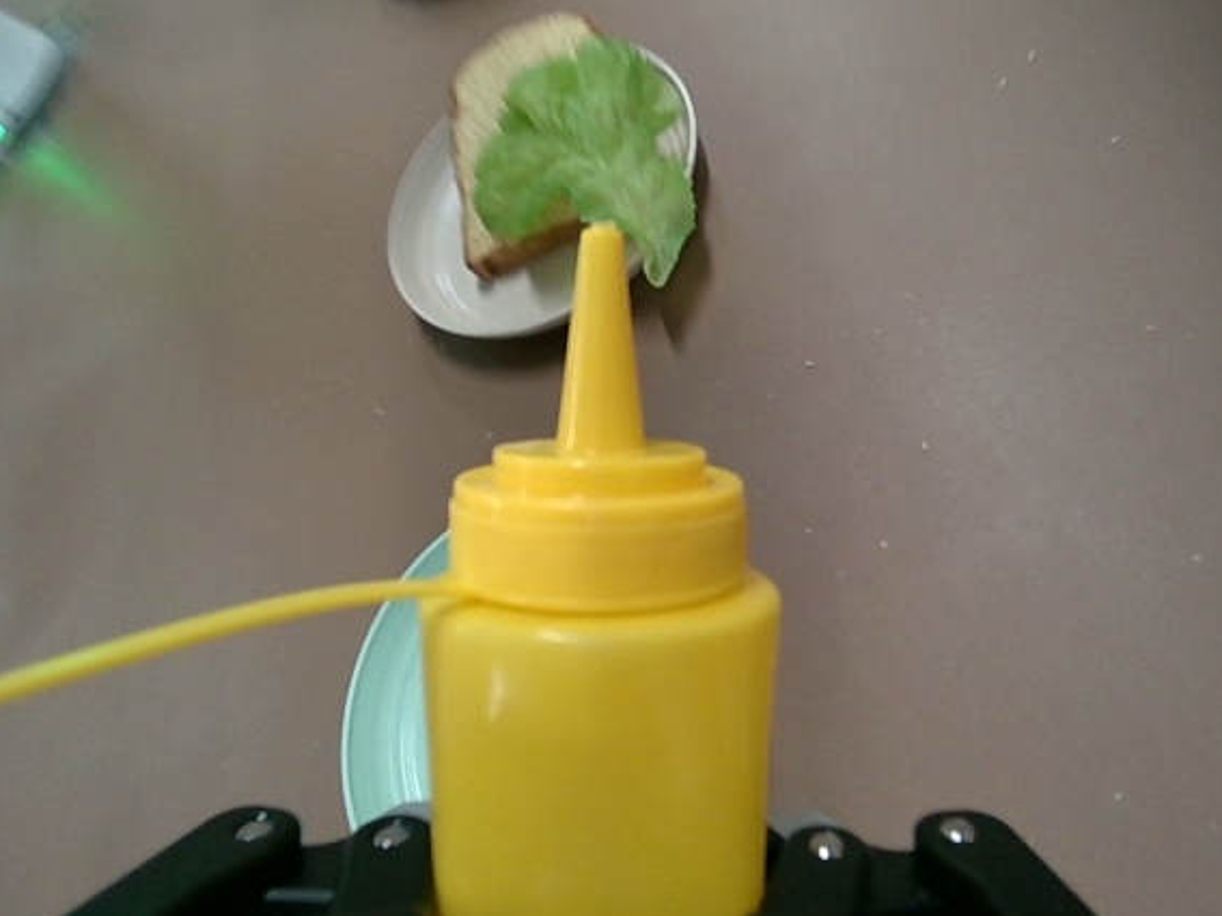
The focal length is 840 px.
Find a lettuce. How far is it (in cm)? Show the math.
Location: (570, 151)
Endpoints: (579, 216), (633, 45)
Apparent span = √((633 − 579)² + (216 − 45)²) = 179 px
Physical span ≈ 9.3 cm
Depth = focal length × physical span / apparent span = 840 × 9.3 / 179 = 43.6 cm
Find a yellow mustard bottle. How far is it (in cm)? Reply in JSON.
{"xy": [600, 673], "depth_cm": 9.2}
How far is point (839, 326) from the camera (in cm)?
39.3
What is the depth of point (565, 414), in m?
0.103
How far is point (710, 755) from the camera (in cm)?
10.0
